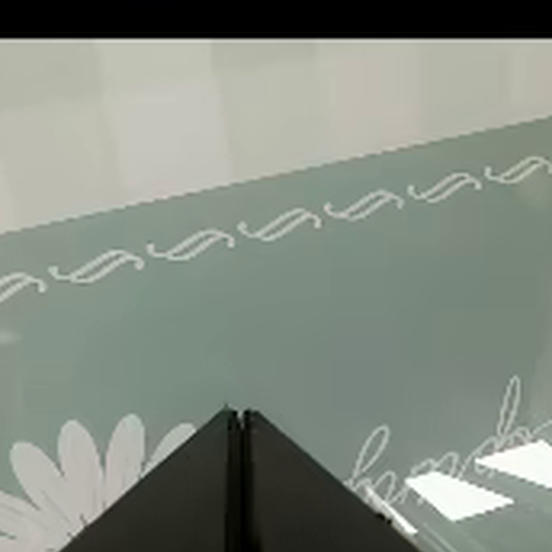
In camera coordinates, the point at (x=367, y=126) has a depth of 11.7 inches.
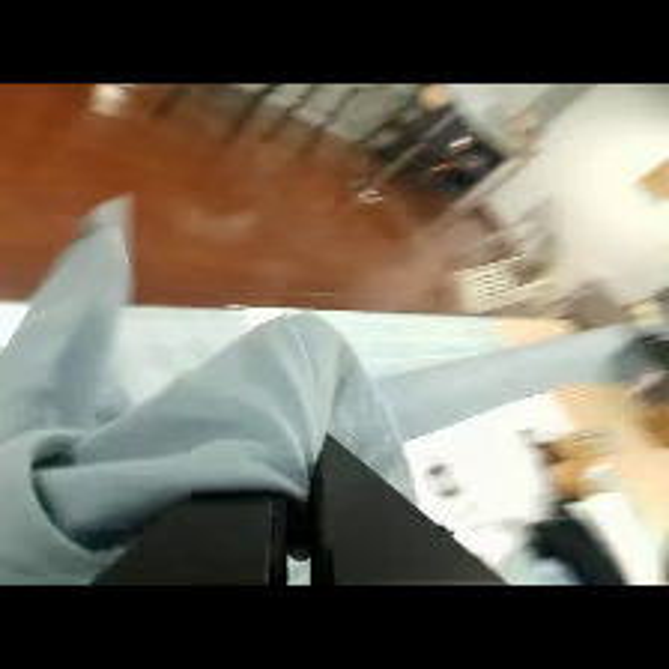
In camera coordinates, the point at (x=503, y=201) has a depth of 155.5 inches.
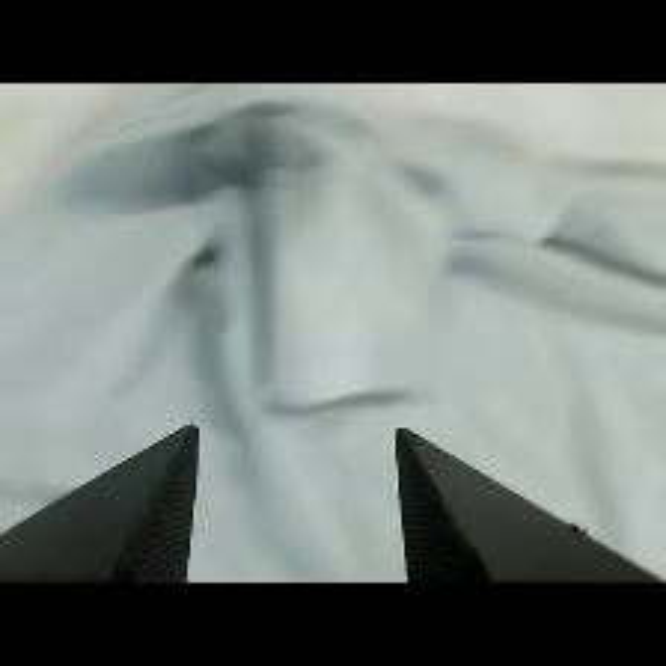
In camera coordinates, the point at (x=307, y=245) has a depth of 11.6 inches.
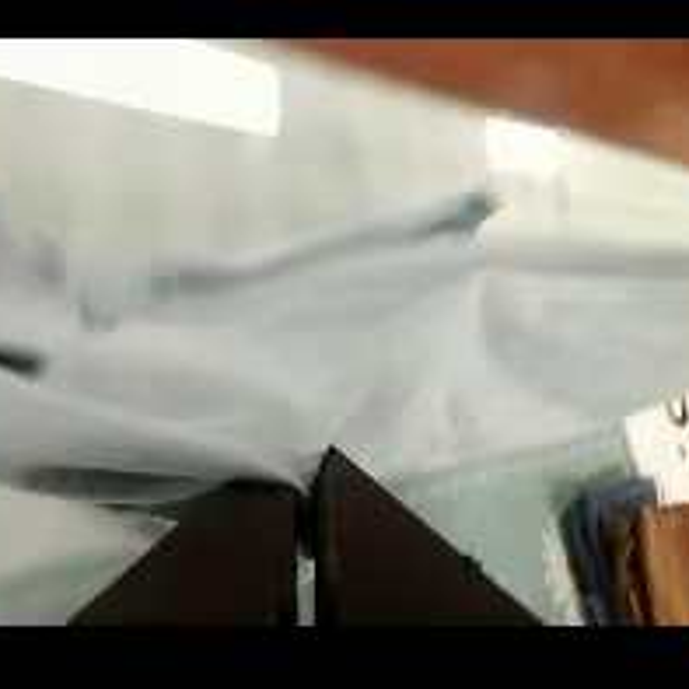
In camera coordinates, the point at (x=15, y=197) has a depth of 21.2 inches.
